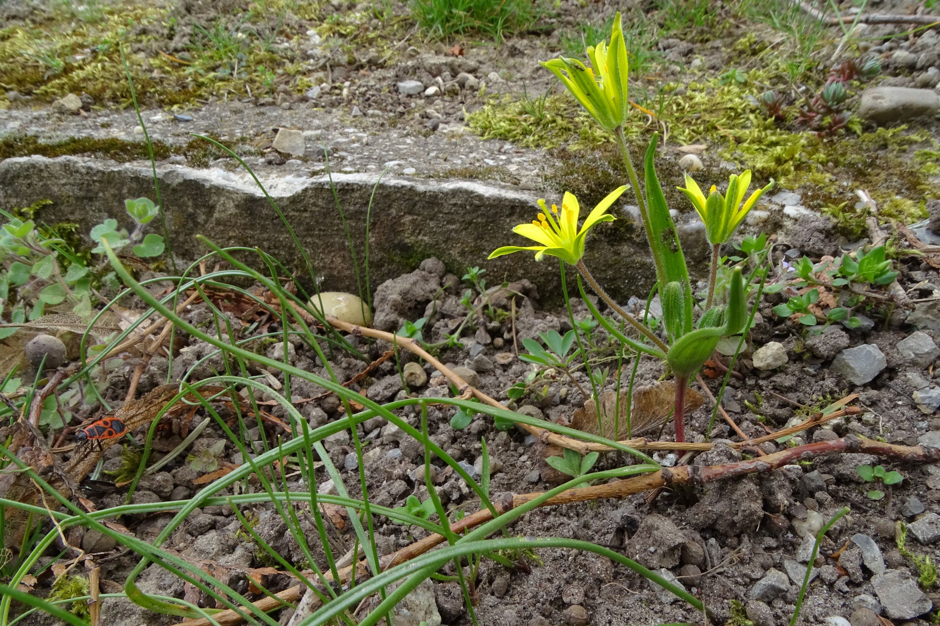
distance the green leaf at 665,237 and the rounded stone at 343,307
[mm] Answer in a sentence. The distance from the green leaf at 665,237 to the rounded stone at 343,307 is 138 millimetres.
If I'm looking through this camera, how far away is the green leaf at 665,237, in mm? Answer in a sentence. Along the camera's viewing axis, the green leaf at 665,237 is 182 millimetres out.
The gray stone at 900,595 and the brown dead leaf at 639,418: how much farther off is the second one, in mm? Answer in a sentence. The brown dead leaf at 639,418 is farther from the camera than the gray stone at 900,595 by 38 millimetres.
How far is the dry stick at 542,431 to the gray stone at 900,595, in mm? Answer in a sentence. The vector from the dry stick at 542,431 to the gray stone at 900,595 has a length of 95 millimetres.
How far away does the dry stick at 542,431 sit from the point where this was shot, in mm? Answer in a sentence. The dry stick at 542,431 lies at roughly 196 millimetres from the camera.
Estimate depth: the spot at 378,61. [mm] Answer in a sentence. From the look of it, the spot at 378,61 is 374 millimetres from the camera.
